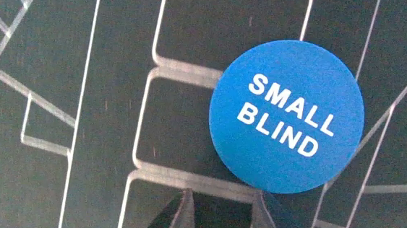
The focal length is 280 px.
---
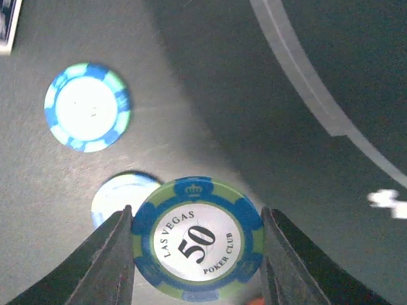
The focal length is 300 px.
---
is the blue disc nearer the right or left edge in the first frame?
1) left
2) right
2
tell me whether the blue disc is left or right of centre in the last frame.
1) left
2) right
1
